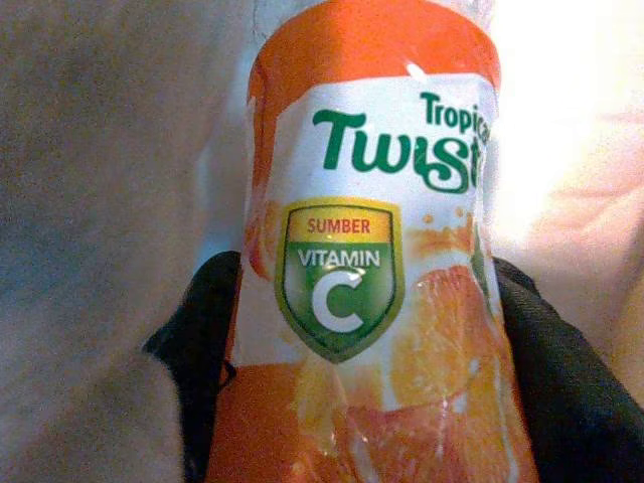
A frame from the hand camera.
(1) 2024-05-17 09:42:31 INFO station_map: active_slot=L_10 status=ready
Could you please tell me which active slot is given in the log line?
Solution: L_10
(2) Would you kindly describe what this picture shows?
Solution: A close-up of an orange Tropical Twist bottle with a green and yellow vitamin C badge on its label, with dark gripper-like shapes on either side and pale, blurry surroundings.
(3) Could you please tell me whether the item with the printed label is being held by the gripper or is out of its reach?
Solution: Between the gripper's dark jaws
(4) Quick one: depth of the spot at pixel 380,230? Use mm. Return JSON.
Solution: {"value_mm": 62}
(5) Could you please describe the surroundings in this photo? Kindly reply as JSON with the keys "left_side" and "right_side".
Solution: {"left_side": "blurry greyish-beige surface", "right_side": "bright, pale pinkish surface"}
(6) Depth reading at the spot at pixel 400,88? Use mm. Return JSON.
Solution: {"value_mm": 65}
(7) How far from the camera would you say the orange juice bottle seen at 367,253 is? Use mm. Return JSON.
Solution: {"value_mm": 61}
